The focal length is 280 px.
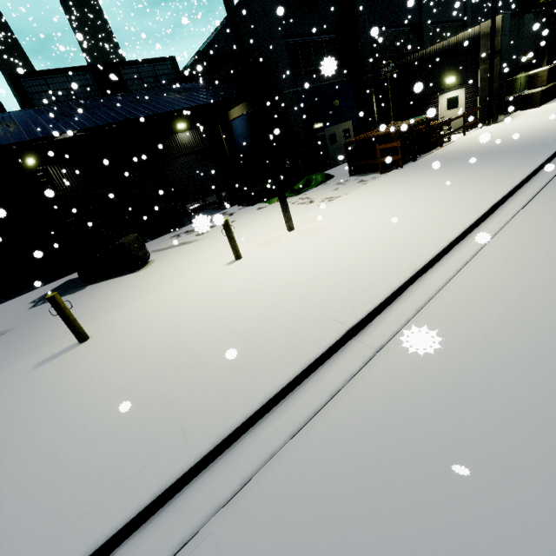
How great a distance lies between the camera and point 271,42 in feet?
50.3

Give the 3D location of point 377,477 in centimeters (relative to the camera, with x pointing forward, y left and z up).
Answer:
(245, -88, -176)

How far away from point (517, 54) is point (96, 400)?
25.3 metres

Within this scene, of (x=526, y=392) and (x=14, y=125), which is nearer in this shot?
(x=526, y=392)

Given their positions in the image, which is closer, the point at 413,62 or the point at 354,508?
the point at 354,508

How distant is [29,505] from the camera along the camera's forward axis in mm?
2863

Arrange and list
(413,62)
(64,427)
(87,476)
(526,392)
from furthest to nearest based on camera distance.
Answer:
(413,62)
(64,427)
(87,476)
(526,392)

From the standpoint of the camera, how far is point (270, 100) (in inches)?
691

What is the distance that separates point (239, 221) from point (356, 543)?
39.7ft

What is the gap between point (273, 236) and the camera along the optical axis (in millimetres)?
8766

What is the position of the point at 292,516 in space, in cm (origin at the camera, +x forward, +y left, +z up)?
(237, -12, -204)

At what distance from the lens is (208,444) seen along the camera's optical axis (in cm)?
287

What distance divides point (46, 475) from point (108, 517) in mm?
1261

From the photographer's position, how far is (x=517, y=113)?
1706cm

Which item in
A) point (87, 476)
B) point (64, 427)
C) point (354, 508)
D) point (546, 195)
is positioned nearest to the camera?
point (354, 508)

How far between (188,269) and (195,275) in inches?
50.2

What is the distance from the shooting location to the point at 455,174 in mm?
9188

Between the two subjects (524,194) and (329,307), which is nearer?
(329,307)

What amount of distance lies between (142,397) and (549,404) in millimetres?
4575

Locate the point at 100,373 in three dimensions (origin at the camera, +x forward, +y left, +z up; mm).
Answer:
(4676, 2988, -1600)

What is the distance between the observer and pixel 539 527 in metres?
1.92

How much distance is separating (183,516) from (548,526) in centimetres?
283

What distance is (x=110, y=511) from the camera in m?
2.55
